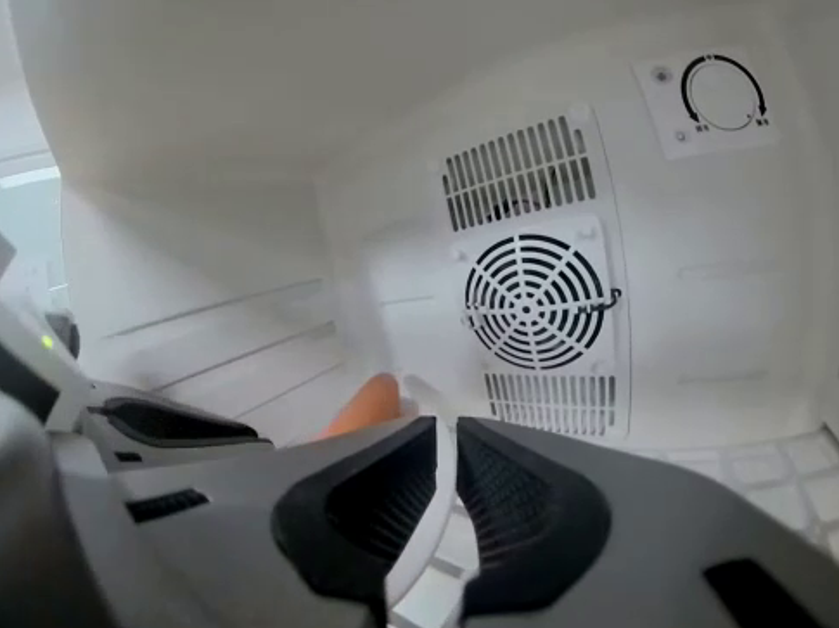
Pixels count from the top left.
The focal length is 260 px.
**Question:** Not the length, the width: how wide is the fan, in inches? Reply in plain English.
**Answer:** The width across the fan works out to 3.2 inches.

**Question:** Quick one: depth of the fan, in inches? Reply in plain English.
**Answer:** The camera sees the fan at a depth of 5.5 inches.

